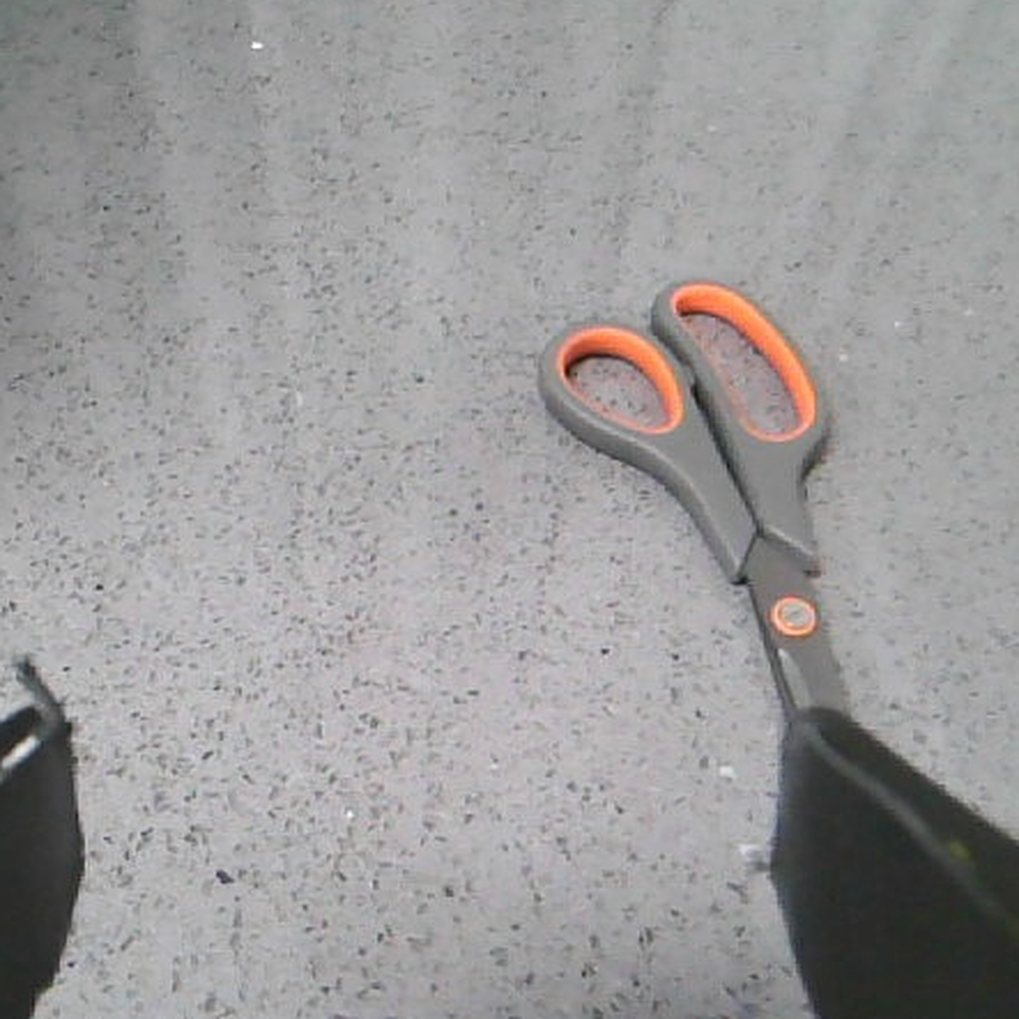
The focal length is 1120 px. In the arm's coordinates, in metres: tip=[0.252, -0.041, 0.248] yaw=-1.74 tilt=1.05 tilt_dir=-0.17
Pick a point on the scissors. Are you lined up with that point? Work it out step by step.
Scissors: at (734, 472)
Going straight down, the gripper lands: below the image
Error right in the image: about 0.081 m
Error up in the image: about 0.147 m
Image right, in the arm's axes = (cos(yaw), sin(yaw)) = (cos(-1.74), sin(-1.74)) = (-0.168, -0.986)
Image up, in the arm's axes = (-sin(yaw), cos(yaw)) = (0.986, -0.168)
Move = error right * image right + error up * image up = 0.081 * (-0.168, -0.986) + 0.147 * (0.986, -0.168) = (0.131, -0.105) m
Goal = tip + move = (0.252, -0.041) + (0.131, -0.105) = (0.383, -0.146) m
Distance to move = sqrt(0.131^2 + (-0.105)^2) = 0.168 m
Lined up (within 0.02 m)? 0.168 >= 0.02, so no
